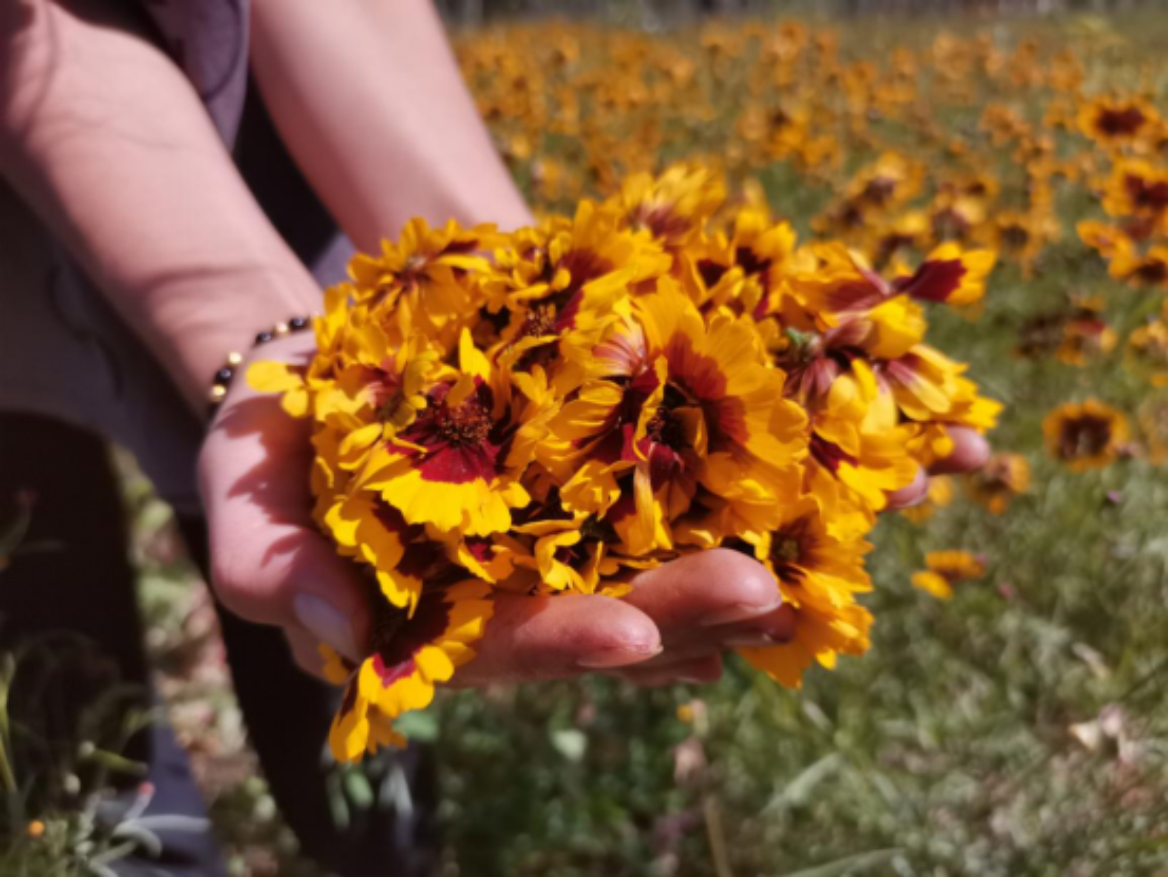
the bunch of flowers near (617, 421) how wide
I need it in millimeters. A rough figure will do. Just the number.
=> 156
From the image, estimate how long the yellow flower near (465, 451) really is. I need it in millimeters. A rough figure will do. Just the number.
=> 43
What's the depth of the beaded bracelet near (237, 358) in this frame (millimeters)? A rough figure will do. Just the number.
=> 353
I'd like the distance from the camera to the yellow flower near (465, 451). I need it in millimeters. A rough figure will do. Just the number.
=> 273
